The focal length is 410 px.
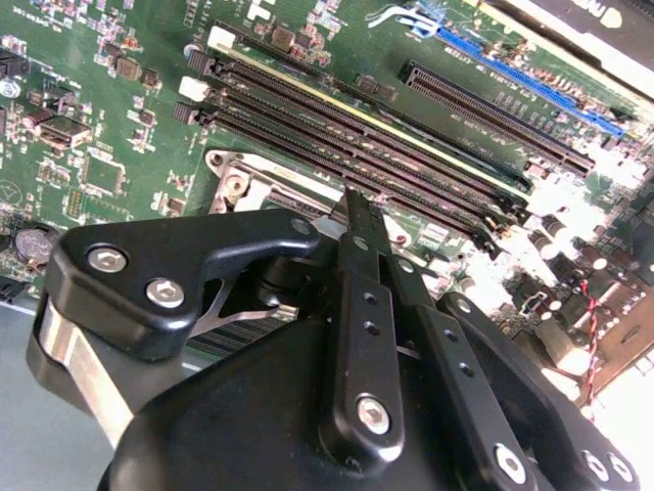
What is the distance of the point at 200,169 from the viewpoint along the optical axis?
0.597 feet

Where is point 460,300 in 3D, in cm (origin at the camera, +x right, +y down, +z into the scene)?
(4.0, 1.7, 11.9)

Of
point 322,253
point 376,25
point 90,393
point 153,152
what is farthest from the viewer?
point 153,152

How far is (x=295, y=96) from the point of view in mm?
162

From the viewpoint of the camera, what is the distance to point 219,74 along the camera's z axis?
0.15 meters

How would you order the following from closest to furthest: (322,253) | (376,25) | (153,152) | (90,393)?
1. (90,393)
2. (322,253)
3. (376,25)
4. (153,152)

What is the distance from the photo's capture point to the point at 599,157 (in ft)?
0.58

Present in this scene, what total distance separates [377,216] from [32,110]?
0.15 meters

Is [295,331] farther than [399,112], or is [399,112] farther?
[399,112]

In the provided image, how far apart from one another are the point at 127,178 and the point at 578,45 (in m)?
0.18

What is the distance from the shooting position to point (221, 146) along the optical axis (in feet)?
0.58

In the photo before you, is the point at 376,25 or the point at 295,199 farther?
the point at 295,199

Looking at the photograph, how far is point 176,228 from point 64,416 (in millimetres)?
151

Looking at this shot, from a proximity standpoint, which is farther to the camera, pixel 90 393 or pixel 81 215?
pixel 81 215

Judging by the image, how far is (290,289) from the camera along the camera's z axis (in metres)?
0.11

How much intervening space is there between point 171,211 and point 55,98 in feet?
0.21

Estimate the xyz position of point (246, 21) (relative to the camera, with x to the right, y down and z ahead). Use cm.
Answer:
(-3.0, -8.4, 15.3)

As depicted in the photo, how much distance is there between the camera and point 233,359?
7.1 cm

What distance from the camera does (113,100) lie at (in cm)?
16.8

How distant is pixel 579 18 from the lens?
0.298 ft

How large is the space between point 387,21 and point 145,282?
134 mm

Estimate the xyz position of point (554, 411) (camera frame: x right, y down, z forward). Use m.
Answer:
(0.051, 0.037, 0.089)

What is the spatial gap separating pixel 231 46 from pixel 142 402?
0.12 meters
